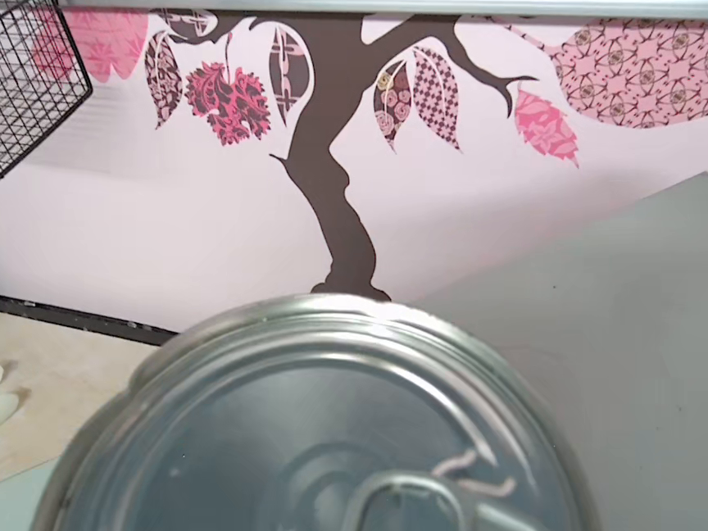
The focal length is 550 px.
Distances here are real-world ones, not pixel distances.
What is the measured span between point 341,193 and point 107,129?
0.848 feet

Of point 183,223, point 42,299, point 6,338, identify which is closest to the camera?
point 183,223

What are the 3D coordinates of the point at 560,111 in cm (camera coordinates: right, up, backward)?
(16.3, 11.3, -46.5)

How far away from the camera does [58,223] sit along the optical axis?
0.693 metres

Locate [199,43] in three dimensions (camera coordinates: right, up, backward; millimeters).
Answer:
(-140, 183, -504)

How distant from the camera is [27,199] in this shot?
0.683m

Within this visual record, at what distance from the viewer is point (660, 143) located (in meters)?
0.461

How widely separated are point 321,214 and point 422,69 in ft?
0.582

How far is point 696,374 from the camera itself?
0.229 metres

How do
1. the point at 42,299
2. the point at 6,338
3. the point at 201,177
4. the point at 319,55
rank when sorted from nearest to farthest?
the point at 319,55 < the point at 201,177 < the point at 6,338 < the point at 42,299

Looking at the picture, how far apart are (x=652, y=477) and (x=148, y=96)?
0.523 m

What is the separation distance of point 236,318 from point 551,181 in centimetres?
45.7

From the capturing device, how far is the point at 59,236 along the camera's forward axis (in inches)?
27.83

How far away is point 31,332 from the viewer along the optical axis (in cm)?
74.3

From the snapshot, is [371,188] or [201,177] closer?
[371,188]

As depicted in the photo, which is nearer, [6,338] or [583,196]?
[583,196]

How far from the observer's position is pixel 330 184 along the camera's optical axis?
0.564m

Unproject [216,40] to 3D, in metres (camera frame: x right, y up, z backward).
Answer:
(-0.123, 0.183, -0.499)

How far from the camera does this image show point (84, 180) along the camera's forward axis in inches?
25.16

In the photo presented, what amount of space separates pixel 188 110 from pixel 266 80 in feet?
0.309

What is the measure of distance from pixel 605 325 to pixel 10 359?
2.442 feet

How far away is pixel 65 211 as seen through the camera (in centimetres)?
67.9

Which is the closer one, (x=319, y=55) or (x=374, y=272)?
(x=319, y=55)
